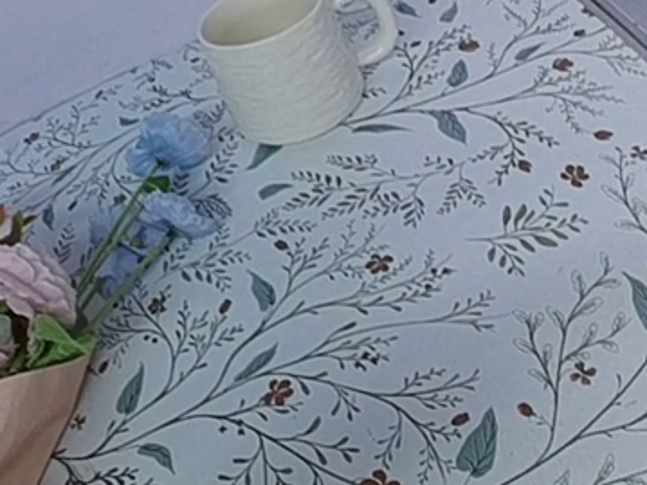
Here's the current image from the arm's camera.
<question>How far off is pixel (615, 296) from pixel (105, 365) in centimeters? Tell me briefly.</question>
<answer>Pixel (105, 365) and pixel (615, 296) are 29.1 cm apart.</answer>
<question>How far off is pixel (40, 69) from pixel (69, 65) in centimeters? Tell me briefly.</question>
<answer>Pixel (69, 65) and pixel (40, 69) are 3.0 cm apart.</answer>
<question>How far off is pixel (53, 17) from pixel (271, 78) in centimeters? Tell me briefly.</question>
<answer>Pixel (271, 78) and pixel (53, 17) are 27.1 cm apart.</answer>
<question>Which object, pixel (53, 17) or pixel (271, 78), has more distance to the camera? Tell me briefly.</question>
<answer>Depth comparison of pixel (53, 17) and pixel (271, 78): the farther is pixel (53, 17).</answer>
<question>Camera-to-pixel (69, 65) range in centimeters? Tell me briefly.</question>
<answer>Along the camera's viewing axis, pixel (69, 65) is 54.4 cm out.</answer>
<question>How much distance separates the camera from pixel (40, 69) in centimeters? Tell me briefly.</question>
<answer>In this image, the depth of pixel (40, 69) is roughly 53.8 cm.</answer>
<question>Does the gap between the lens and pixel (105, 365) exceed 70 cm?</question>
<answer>no</answer>
